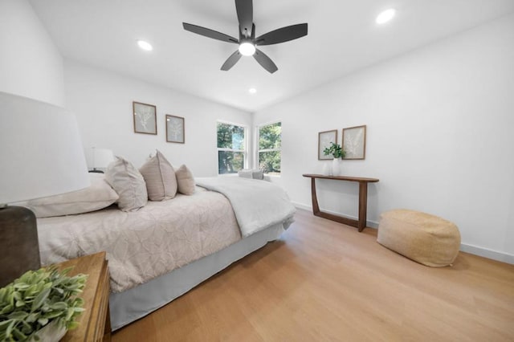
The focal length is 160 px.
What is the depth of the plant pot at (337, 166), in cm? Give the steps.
Endpoints: (337, 158), (335, 175)
True span: about 30.8 cm
Apparent span = sqrt((337 - 335)^2 + (175 - 158)^2) = 17 px
Distance from the camera = focal length * true span / apparent span = 160 * 30.8 / 17 = 289.9 cm
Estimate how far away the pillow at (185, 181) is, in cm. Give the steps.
Endpoints: (183, 164), (187, 195)
True span: about 31.1 cm
Apparent span = sqrt((187 - 183)^2 + (195 - 164)^2) = 31 px
Distance from the camera = focal length * true span / apparent span = 160 * 31.1 / 31 = 160.5 cm
